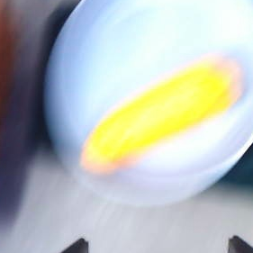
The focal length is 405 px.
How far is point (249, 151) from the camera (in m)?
0.301
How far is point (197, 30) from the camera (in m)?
0.321
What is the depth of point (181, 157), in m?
0.321
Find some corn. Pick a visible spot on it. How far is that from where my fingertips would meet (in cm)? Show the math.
Where the fingertips would meet: at (160, 250), depth ~ 12.3 cm
Corn: at (161, 112), depth ~ 28.3 cm
Forward = object depth - fingertip depth = 28.3 - 12.3 = 16.0 cm
Right of the fingertips ~ 0.2 cm
Down from the fingertips ~ -5.8 cm
Distance = sqrt(forward**2 + right**2 + down**2) = sqrt(16.0**2 + 0.2**2 + (-5.8)**2) = 17.0 cm
